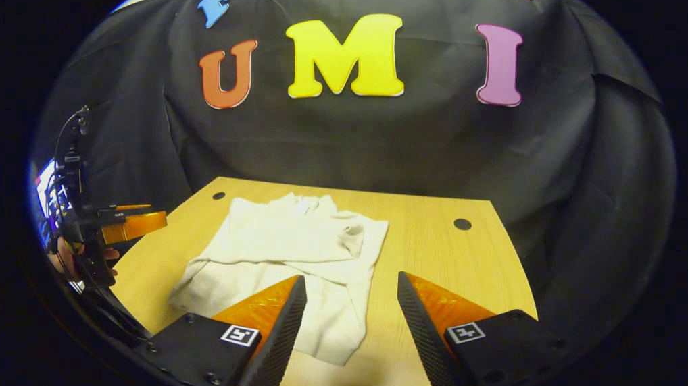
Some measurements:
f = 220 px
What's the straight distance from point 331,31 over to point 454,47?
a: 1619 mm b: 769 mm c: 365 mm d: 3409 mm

c

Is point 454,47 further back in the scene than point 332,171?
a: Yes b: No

b

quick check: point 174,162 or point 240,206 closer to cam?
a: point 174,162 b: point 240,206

b

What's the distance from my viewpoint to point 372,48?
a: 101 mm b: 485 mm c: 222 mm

b

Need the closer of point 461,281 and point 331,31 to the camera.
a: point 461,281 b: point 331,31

a

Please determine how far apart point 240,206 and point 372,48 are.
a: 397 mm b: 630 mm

b

